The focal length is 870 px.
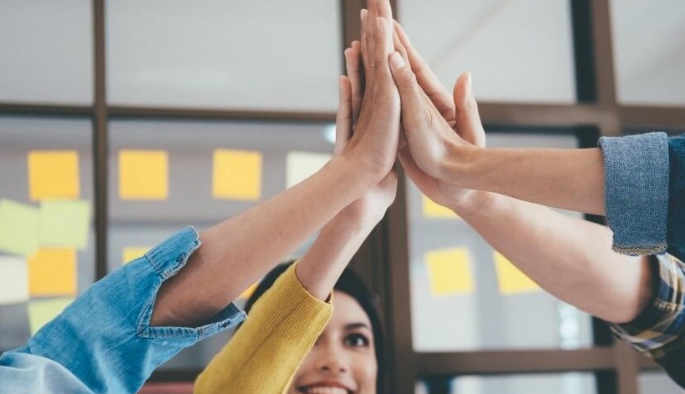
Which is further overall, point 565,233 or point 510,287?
point 510,287

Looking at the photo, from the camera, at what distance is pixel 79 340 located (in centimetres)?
119

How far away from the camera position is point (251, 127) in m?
2.02

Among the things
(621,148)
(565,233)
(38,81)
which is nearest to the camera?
(621,148)

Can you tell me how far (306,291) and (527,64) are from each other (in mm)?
1077

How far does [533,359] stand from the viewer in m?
1.99

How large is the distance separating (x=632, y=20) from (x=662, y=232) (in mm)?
2077

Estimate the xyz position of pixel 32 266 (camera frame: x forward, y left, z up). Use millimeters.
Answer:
(1878, 650, -147)

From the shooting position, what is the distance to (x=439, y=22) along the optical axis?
2212 mm

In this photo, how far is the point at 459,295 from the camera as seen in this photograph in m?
2.08

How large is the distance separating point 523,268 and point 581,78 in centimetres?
81

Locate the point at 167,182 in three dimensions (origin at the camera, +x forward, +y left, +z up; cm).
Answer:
(197, 39, 3)

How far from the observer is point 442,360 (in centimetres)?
196

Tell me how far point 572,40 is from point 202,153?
3.22ft

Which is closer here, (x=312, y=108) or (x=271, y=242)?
(x=271, y=242)

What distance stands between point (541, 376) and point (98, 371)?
1218 mm

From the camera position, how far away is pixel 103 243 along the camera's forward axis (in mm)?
1872

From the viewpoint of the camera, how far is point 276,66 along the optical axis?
2059 millimetres

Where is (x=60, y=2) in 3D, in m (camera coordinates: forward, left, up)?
(1.98, 0.62, 0.43)

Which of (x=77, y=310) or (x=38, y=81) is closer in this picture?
(x=77, y=310)

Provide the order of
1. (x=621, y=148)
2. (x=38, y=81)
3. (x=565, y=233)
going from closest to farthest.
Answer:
(x=621, y=148), (x=565, y=233), (x=38, y=81)

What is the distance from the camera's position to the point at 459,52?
2208 millimetres

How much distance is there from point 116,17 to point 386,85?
826 mm
